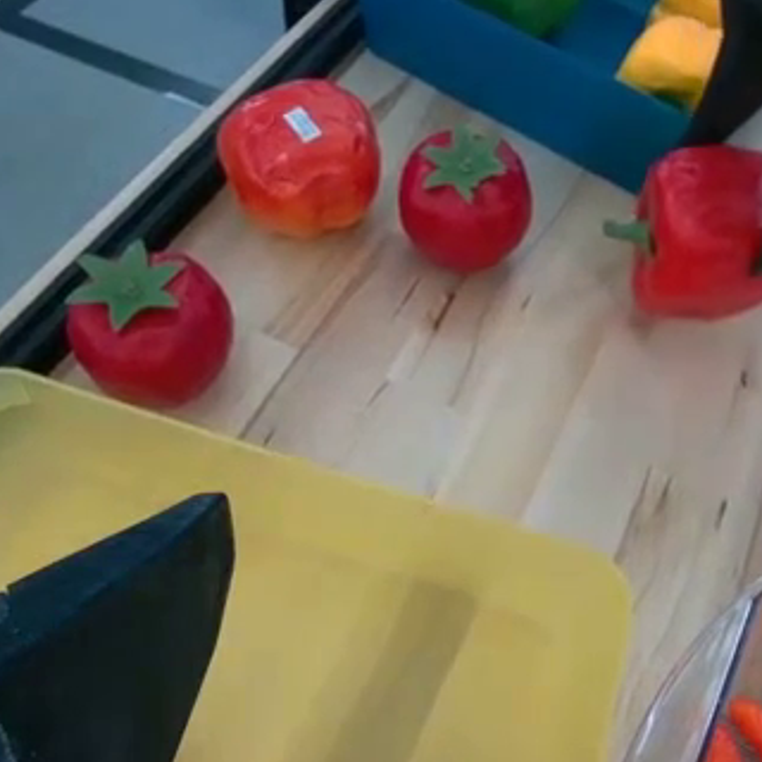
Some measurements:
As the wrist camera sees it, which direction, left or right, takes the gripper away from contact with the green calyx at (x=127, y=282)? right
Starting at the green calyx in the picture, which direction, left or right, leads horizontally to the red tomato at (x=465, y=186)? right
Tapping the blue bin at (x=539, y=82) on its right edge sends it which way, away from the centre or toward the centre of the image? toward the centre
